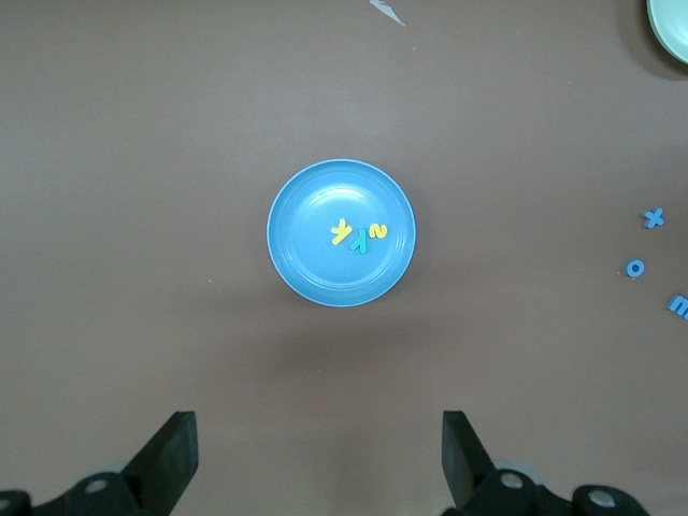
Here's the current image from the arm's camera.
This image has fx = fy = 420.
The depth of the blue plate is 0.579 meters.
The span of the blue plate from edge to edge is 0.199 meters.
